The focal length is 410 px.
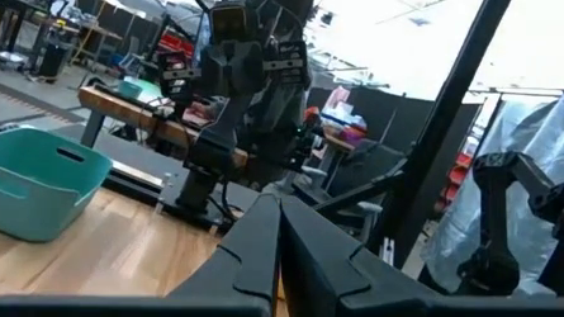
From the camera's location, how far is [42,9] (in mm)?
5037

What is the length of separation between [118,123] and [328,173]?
2.192m

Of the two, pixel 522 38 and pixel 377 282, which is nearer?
pixel 377 282

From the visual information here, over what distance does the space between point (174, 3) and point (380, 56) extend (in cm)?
281.4

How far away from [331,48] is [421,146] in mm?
4493

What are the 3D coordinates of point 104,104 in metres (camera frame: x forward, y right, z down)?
(1.724, -0.777, -0.236)

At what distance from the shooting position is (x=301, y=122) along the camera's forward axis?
77.69 inches

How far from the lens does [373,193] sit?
801 mm

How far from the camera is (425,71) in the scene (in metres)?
5.179

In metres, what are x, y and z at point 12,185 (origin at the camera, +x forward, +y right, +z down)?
(0.439, -0.307, 0.031)

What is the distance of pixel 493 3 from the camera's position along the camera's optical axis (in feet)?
2.497

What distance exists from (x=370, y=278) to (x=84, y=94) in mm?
1891

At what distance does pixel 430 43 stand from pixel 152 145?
169.22 inches

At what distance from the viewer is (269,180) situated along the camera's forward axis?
204.5 centimetres

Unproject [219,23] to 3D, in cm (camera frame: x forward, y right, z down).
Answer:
(52.3, -8.1, -17.6)

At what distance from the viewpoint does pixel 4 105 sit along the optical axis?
383.3 cm

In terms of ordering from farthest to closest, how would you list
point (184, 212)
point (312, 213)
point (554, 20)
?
point (554, 20), point (184, 212), point (312, 213)

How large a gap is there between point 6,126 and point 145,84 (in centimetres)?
175.0

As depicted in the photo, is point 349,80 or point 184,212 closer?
point 184,212

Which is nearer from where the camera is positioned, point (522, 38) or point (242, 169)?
point (242, 169)

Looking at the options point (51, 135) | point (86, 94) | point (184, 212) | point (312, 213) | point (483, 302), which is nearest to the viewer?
point (483, 302)

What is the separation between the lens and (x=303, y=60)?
54.7 cm

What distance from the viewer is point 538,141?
2.599 meters
